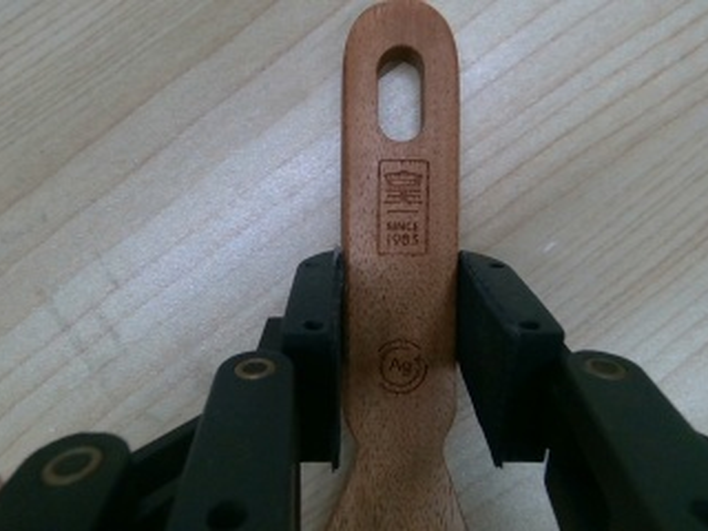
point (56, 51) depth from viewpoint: 4.4 inches.
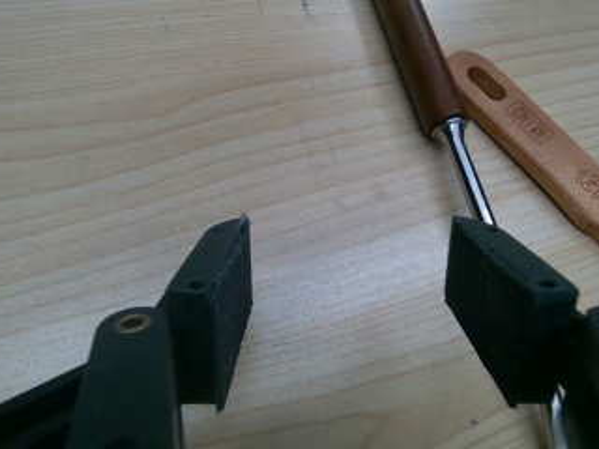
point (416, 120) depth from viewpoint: 6.6 inches.
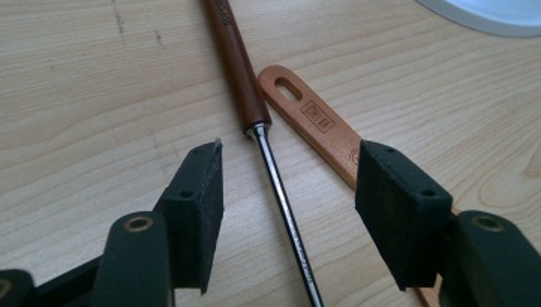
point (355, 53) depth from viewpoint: 9.0 inches.
